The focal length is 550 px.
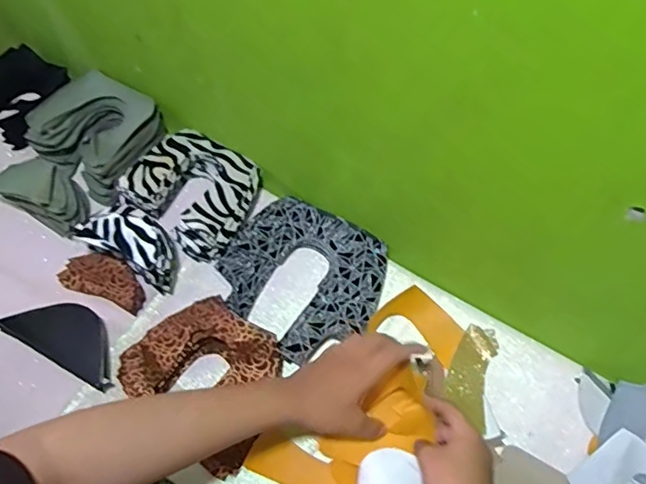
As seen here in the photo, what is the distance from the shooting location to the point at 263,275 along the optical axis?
68.5 centimetres

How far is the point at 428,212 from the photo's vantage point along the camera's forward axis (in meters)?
0.59

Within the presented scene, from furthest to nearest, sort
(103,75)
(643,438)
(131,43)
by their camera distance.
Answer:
(103,75)
(131,43)
(643,438)

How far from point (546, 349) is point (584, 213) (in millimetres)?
250

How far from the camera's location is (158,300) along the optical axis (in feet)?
2.21

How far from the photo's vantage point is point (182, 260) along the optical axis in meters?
0.69

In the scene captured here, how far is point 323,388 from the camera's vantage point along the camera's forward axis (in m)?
0.50

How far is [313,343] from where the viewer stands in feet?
2.04

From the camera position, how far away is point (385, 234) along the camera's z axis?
66.8cm

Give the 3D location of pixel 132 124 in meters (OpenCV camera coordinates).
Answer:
(-0.254, -0.157, 0.721)

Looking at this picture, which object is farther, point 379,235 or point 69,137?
point 69,137

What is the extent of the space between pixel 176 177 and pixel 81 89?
203 mm

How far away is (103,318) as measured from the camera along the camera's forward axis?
0.64 meters

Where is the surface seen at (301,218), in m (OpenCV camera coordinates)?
(-0.028, -0.030, 0.700)

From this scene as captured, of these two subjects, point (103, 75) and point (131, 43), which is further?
point (103, 75)

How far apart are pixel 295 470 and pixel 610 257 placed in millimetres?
374

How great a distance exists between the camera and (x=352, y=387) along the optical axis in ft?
1.68

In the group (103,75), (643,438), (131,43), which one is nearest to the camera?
(643,438)

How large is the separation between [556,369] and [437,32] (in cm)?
42.6

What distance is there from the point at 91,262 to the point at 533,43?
0.55 m

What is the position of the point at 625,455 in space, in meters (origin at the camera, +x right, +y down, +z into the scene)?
(0.311, 0.221, 0.585)

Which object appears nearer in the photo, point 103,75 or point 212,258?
point 212,258

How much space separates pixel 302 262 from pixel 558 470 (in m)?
0.36
